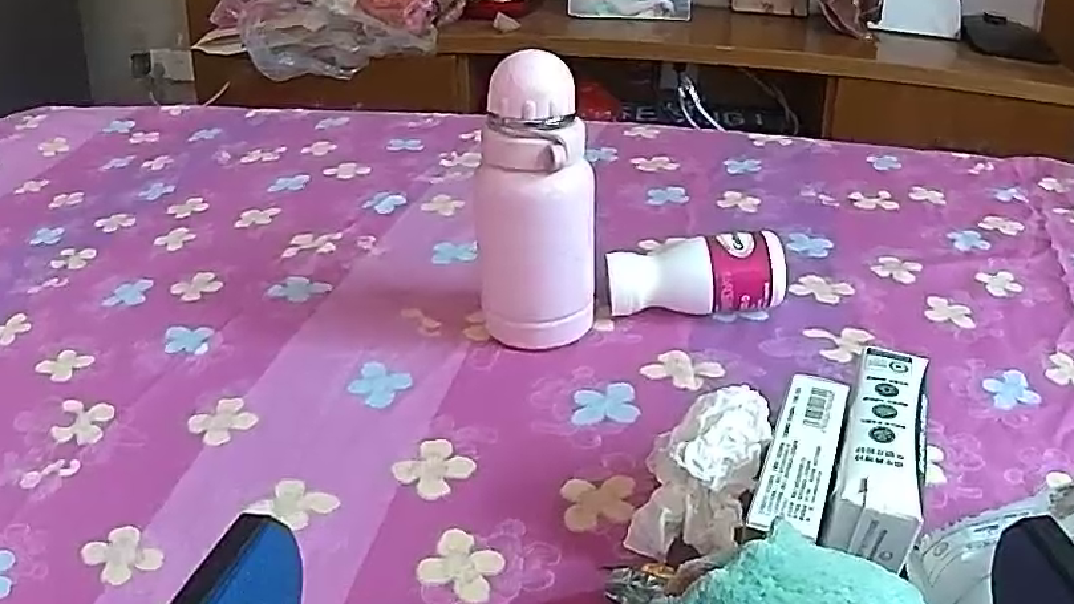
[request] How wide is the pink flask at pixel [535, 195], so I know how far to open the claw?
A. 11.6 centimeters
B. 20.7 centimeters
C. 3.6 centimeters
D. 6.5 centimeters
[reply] D
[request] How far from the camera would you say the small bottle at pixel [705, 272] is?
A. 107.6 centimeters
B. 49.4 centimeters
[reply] B
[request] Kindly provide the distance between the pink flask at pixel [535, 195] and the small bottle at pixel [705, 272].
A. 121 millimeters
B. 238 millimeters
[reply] A
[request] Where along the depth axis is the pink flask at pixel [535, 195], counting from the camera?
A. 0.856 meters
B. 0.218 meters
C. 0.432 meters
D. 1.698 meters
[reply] C
